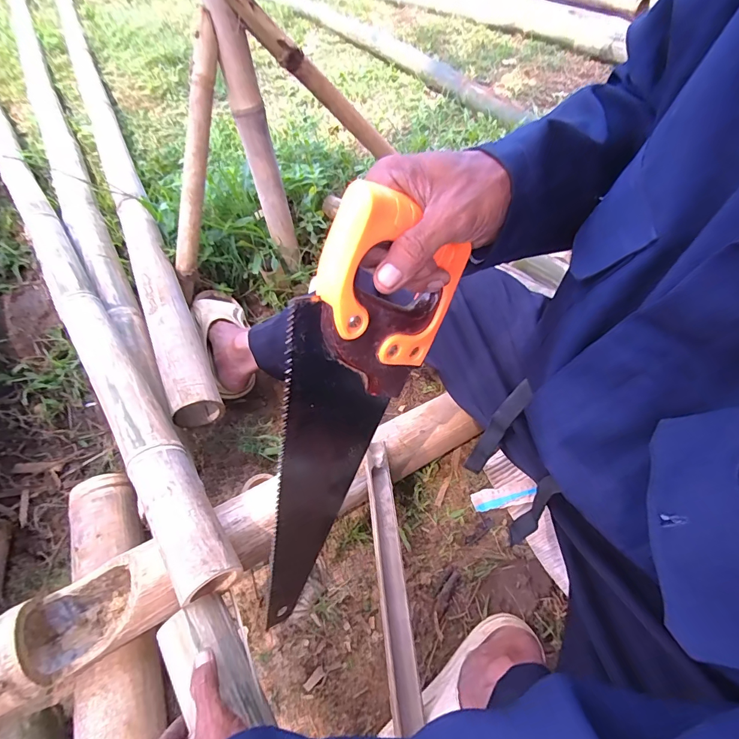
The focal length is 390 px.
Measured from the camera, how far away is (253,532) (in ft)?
1.623

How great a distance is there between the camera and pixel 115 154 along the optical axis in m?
1.061

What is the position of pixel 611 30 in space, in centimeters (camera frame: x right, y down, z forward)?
(94.4, -132.0, 147.7)

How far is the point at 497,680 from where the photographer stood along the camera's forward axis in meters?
0.406

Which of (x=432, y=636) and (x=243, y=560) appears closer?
(x=243, y=560)

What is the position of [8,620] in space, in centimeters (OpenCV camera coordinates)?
(-36.7, 25.6, 41.8)

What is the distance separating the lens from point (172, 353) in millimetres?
627

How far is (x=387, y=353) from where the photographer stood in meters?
0.294

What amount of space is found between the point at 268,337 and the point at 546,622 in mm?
606

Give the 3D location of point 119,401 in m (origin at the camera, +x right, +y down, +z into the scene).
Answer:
(-0.330, 0.042, 0.534)

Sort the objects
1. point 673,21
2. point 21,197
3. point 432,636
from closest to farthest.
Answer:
1. point 673,21
2. point 432,636
3. point 21,197

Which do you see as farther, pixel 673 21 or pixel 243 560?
pixel 243 560

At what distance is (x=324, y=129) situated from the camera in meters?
1.267

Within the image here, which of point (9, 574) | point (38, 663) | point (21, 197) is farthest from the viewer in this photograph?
point (21, 197)

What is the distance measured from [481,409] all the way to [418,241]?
1.074 ft

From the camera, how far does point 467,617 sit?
1.804ft

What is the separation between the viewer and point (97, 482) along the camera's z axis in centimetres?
61.2

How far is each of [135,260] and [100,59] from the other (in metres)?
1.519

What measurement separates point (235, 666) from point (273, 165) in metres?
0.796

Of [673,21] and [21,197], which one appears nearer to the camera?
[673,21]

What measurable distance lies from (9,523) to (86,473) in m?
0.116

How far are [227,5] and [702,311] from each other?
28.97 inches

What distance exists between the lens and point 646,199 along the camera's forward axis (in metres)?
0.214
